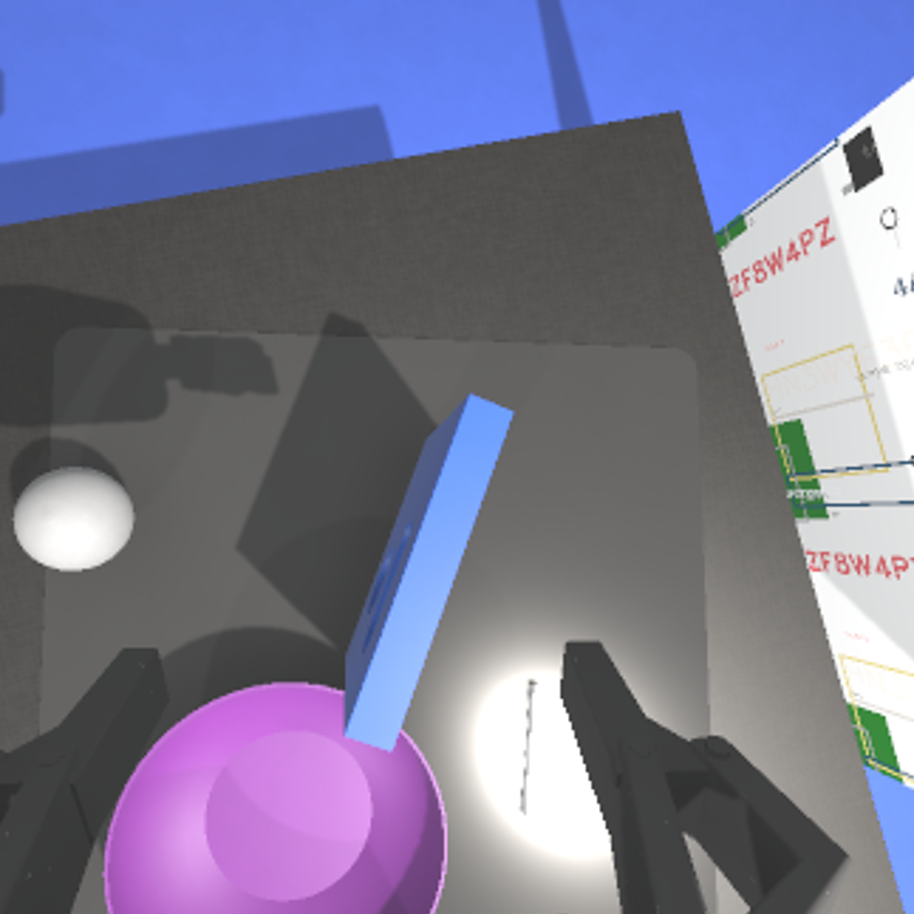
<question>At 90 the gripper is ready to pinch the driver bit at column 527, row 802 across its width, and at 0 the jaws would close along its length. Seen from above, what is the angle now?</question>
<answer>84 deg.</answer>
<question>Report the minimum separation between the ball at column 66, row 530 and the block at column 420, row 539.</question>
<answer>14.0 cm.</answer>
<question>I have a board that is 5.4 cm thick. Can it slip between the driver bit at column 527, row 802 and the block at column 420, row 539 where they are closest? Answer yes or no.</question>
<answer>Yes.</answer>
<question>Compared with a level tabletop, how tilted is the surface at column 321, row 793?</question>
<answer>0 deg.</answer>
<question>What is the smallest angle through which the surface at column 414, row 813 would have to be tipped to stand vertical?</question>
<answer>46 deg.</answer>
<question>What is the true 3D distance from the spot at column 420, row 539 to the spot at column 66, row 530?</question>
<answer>18.6 cm.</answer>
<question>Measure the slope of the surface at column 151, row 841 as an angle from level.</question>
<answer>43 deg.</answer>
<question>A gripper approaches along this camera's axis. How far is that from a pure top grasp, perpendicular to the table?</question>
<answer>13 deg.</answer>
